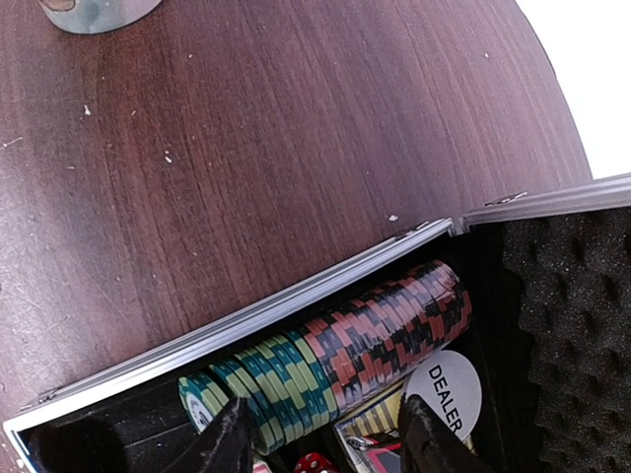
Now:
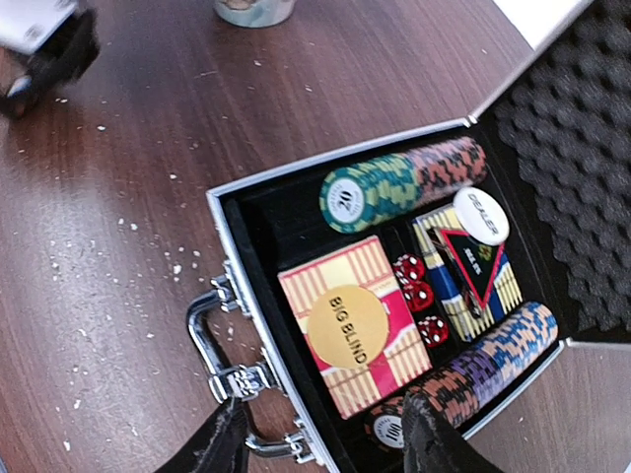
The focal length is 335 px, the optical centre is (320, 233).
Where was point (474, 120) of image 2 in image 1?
[466, 227]
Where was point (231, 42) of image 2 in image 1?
[55, 71]
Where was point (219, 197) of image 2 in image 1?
[18, 432]
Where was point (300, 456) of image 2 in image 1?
out of view
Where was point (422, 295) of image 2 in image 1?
out of view
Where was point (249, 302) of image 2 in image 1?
out of view
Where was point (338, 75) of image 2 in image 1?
[229, 120]
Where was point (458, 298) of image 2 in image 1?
out of view
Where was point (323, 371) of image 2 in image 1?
out of view
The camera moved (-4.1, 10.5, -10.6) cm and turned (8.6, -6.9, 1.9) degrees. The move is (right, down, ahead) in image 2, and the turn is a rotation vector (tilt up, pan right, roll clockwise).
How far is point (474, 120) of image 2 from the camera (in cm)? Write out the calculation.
Same point in image 1: (466, 227)
Lens distortion: too large to triangulate
Depth by eye ≈ 23.6 cm
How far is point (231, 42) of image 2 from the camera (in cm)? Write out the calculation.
Same point in image 1: (55, 71)
Lens distortion: too large to triangulate
Depth by eye ≈ 24.4 cm
